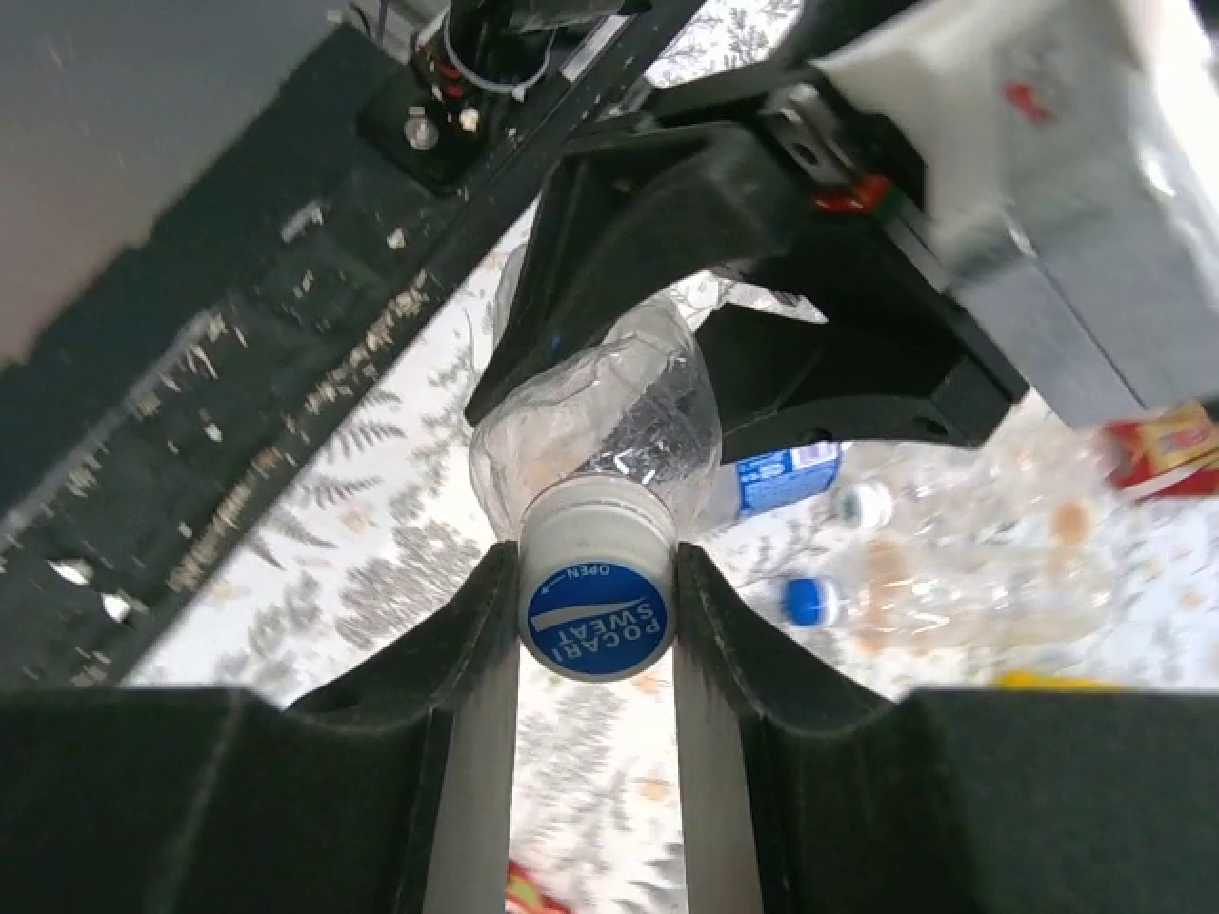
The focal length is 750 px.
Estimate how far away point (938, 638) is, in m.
0.517
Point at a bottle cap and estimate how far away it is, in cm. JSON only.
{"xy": [599, 537], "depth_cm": 13.1}
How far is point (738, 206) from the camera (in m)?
0.126
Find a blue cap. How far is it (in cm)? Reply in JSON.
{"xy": [802, 595], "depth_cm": 46.0}
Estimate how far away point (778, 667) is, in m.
0.084
